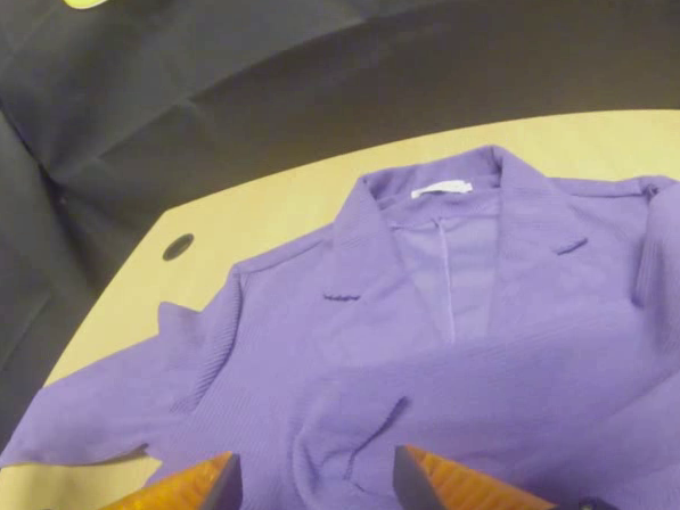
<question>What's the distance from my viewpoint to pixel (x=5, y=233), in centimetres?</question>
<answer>61.8 cm</answer>
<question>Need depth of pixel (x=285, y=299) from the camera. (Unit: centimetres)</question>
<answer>29.8 cm</answer>
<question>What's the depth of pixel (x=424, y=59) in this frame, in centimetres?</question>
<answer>36.7 cm</answer>
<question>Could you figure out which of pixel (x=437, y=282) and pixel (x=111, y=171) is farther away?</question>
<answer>pixel (x=111, y=171)</answer>
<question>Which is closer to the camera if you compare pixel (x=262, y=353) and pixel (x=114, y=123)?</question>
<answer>pixel (x=262, y=353)</answer>
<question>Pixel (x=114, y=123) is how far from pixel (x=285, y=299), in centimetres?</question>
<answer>51.3 cm</answer>
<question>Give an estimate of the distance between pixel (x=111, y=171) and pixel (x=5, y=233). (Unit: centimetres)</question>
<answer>40.6 cm</answer>
